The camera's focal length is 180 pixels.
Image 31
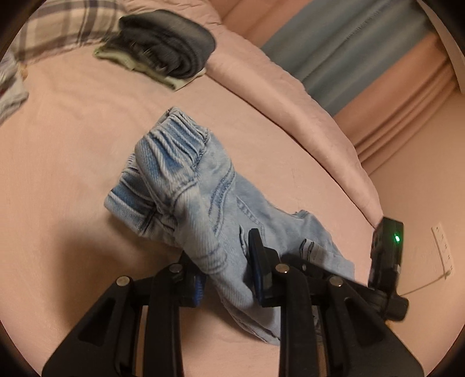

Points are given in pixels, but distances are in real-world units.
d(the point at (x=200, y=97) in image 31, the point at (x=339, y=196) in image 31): 54.6 cm.
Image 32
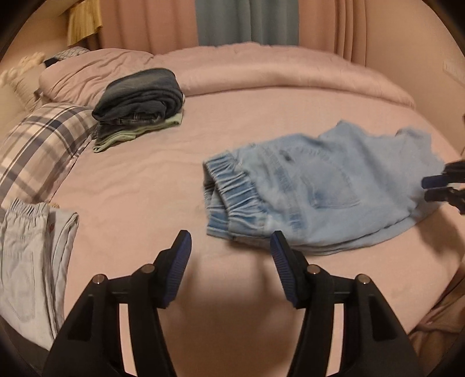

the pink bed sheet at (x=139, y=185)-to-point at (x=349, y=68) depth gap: 35.1 cm.
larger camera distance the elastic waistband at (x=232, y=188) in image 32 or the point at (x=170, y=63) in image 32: The point at (x=170, y=63) in image 32.
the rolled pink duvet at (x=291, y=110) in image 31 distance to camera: 49.2 cm.
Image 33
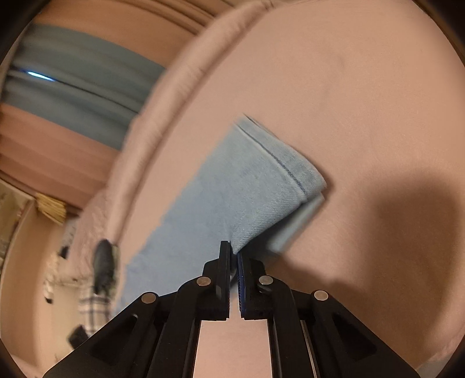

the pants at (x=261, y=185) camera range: 13.1 cm.
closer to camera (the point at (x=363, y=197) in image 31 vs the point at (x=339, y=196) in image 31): The point at (x=339, y=196) in image 31.
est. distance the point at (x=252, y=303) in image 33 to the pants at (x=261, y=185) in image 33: 8.5 cm.
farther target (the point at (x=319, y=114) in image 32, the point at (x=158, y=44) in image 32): The point at (x=158, y=44) in image 32.
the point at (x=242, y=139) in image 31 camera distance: 33.4 cm.
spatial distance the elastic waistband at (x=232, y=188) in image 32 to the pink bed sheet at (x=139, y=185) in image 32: 15.3 cm.
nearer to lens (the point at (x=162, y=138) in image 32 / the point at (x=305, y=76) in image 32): The point at (x=162, y=138) in image 32.
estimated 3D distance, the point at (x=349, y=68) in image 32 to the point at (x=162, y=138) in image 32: 88.9 cm.
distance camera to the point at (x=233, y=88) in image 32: 47.4 cm.
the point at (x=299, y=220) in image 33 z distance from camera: 10.9 cm.
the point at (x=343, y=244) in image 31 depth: 38.8 cm.
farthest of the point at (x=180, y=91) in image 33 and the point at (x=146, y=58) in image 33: The point at (x=146, y=58) in image 33.
